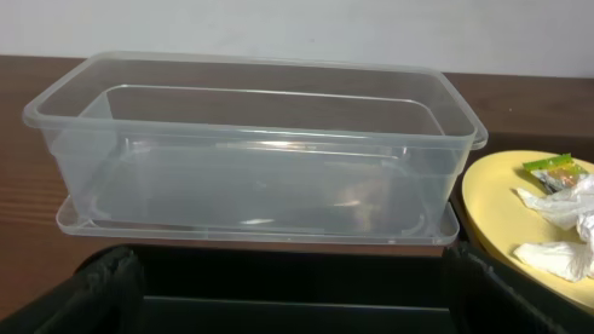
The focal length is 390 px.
How much does the wrist need to advance for the fingertips to be even with the plate located at <503, 209> in millimetres?
Answer:
206 mm
Exercise: find the lateral displacement from the fingertips to the plate located at <503, 209>. Report lengths in millimetres.
Answer:
Right: 189 mm
